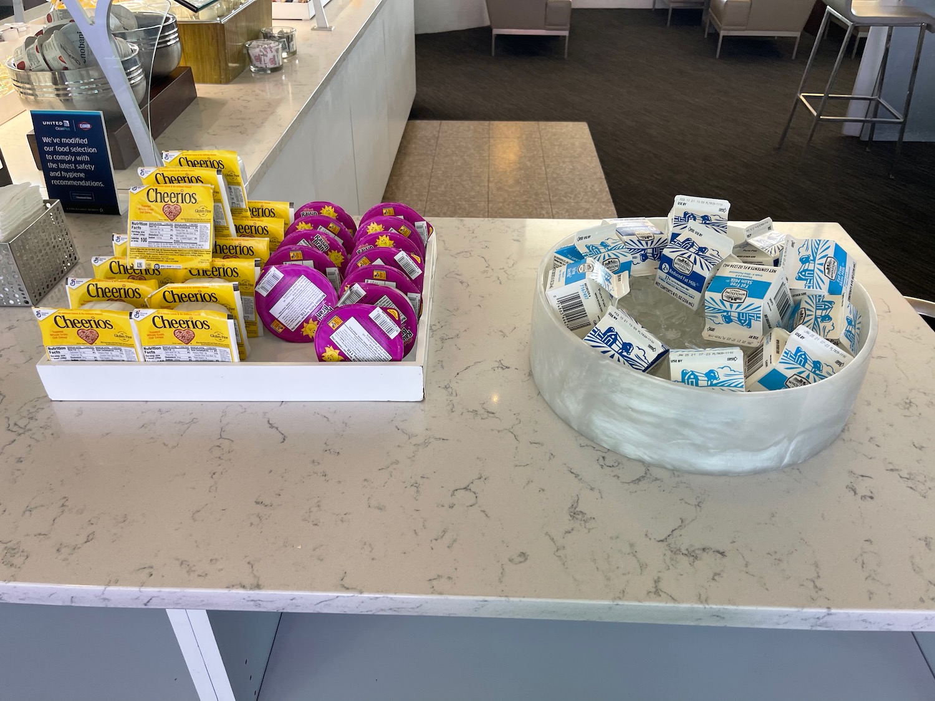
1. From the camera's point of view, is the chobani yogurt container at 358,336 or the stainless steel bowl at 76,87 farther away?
Of the stainless steel bowl at 76,87 and the chobani yogurt container at 358,336, the more remote from the camera is the stainless steel bowl.
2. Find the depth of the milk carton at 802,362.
In camera coordinates, the milk carton at 802,362 has a depth of 36.6 inches.
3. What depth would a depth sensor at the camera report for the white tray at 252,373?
The estimated depth of the white tray at 252,373 from the camera is 40.6 inches.
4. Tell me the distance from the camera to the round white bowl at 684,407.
The round white bowl at 684,407 is at a depth of 36.3 inches.
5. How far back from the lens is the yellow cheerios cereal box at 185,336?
The yellow cheerios cereal box at 185,336 appears at a camera distance of 40.1 inches.
